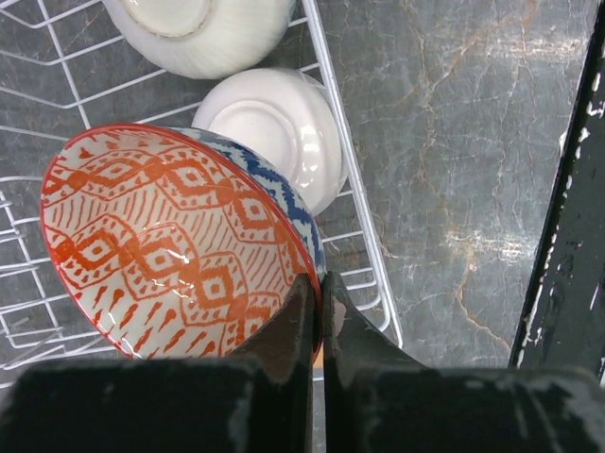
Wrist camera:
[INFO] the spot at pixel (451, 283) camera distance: 31.3 cm
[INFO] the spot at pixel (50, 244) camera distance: 16.6 cm
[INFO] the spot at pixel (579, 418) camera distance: 2.9 cm
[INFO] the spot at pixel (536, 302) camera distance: 30.0 cm
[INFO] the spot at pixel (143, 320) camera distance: 19.1 cm
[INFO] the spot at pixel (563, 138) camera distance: 26.9 cm
